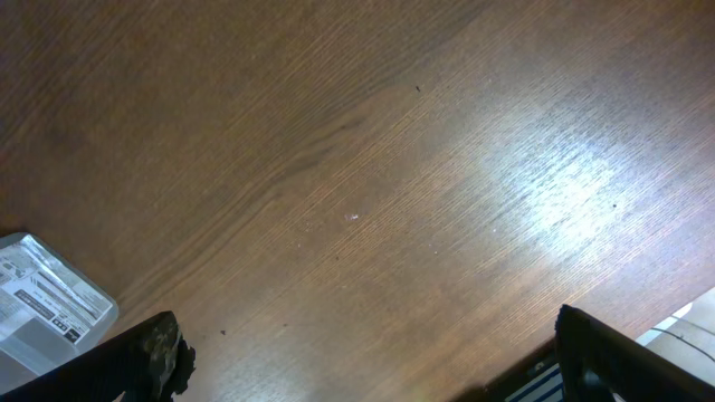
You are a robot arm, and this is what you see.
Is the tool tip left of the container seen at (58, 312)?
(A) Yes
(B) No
B
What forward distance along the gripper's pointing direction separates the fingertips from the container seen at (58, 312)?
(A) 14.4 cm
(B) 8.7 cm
A
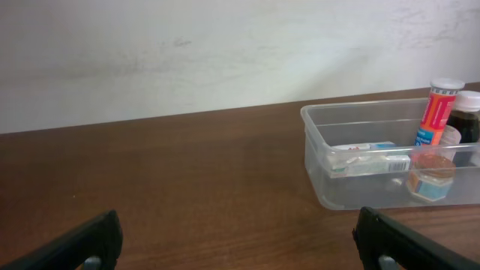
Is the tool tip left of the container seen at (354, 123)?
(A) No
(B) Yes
B
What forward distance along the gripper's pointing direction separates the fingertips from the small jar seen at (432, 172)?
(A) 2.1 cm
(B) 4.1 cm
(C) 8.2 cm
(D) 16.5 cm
D
